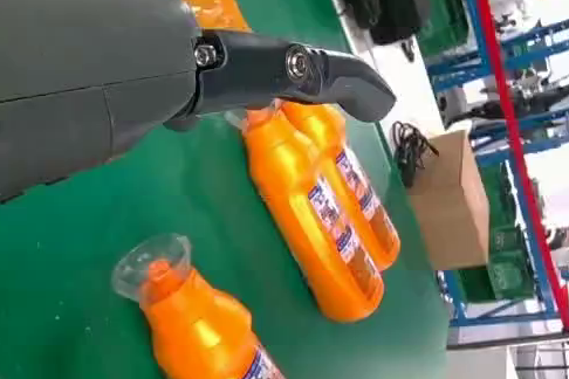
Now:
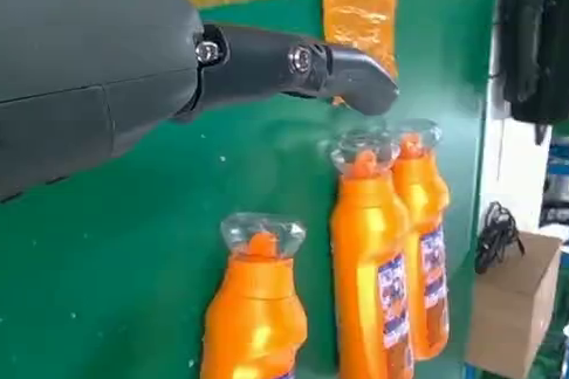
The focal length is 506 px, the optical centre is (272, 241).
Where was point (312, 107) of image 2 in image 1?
hidden
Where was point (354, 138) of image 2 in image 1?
hidden
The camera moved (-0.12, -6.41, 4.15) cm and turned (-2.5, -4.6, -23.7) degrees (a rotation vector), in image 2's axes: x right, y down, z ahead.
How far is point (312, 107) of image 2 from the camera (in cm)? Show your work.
Match in image 1: hidden, so can't triangulate
Estimated depth: about 40.6 cm
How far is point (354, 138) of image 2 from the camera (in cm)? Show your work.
Match in image 1: hidden, so can't triangulate
Estimated depth: about 43.7 cm
